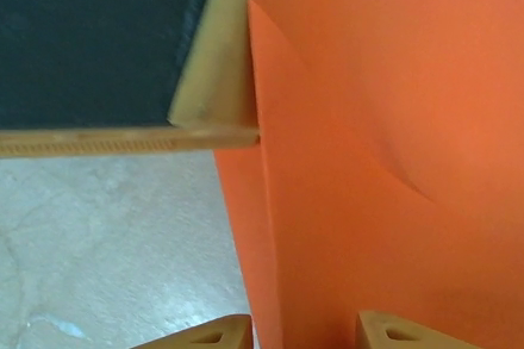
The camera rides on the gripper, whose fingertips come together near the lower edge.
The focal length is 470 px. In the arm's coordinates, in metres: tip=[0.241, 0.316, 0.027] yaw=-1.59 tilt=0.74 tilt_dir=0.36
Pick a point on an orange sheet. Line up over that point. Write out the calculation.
Orange sheet: pixel (467, 43)
Where the gripper would land: (308, 333)
Gap right in the image ≈ 0.035 m
Gap up in the image ≈ 0.061 m
Image right, in the arm's axes = (cos(yaw), sin(yaw)) = (cos(-1.59), sin(-1.59)) = (-0.019, -1.000)
Image up, in the arm's axes = (-sin(yaw), cos(yaw)) = (1.000, -0.019)
Move = gap right × image right + gap up × image up = 0.035 × (-0.019, -1.000) + 0.061 × (1.000, -0.019) = (0.060, -0.036) m
Goal = tip + move = (0.241, 0.316) + (0.060, -0.036) = (0.301, 0.280) m
Length of the move = √(0.060² + (-0.036)²) = 0.070 m
Lined up before moving (within 0.02 m)? 0.070 ≥ 0.02, so no
